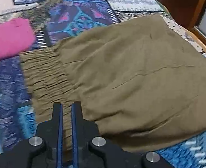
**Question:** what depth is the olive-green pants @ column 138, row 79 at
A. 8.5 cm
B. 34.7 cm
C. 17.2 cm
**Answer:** C

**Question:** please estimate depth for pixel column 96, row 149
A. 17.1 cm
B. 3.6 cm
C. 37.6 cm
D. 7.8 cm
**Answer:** D

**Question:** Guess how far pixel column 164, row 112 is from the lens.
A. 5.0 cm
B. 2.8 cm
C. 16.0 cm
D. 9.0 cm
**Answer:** C

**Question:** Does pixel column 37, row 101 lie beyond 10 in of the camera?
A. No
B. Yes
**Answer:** A

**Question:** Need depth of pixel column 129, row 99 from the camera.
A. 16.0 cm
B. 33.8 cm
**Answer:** A

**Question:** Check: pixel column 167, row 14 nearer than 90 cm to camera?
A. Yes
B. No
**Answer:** A

